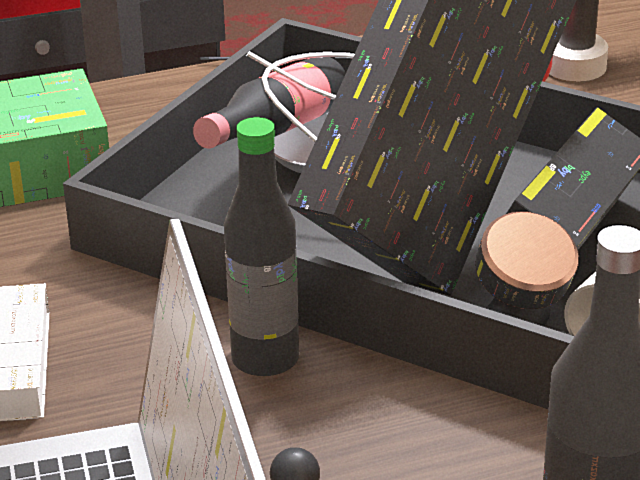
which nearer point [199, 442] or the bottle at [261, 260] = point [199, 442]
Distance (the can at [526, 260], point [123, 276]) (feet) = 1.3
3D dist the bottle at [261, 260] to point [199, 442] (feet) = 0.8
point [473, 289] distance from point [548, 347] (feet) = 0.6
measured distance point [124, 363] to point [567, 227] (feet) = 1.3
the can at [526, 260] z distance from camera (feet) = 4.6
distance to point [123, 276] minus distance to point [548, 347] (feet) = 0.7
